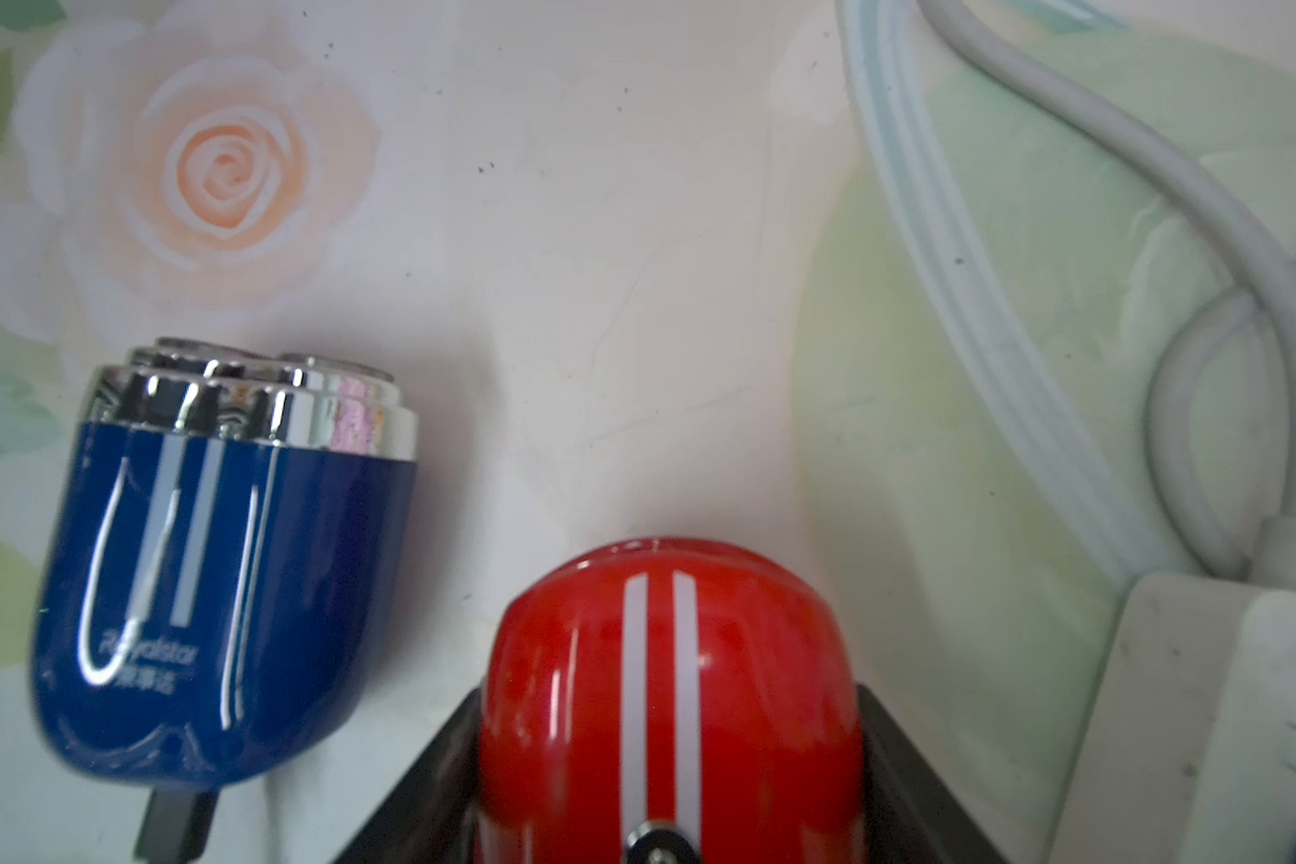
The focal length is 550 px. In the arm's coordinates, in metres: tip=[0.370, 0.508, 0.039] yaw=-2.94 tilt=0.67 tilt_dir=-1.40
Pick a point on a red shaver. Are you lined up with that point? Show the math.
Red shaver: at (663, 673)
Spot straight below the gripper: (672, 711)
Offset right in the image ≈ -0.003 m
Offset up in the image ≈ 0.012 m
Image right, in the arm's axes = (cos(yaw), sin(yaw)) = (cos(-2.94), sin(-2.94)) = (-0.980, -0.200)
Image up, in the arm's axes = (-sin(yaw), cos(yaw)) = (0.200, -0.980)
Move = offset right * image right + offset up * image up = -0.003 * (-0.980, -0.200) + 0.012 * (0.200, -0.980) = (0.005, -0.011) m
Target = tip + move = (0.370, 0.508) + (0.005, -0.011) = (0.375, 0.497) m
Length of the move = sqrt(0.005^2 + (-0.011)^2) = 0.012 m
Lined up (within 0.02 m)? 0.012 < 0.02, so yes
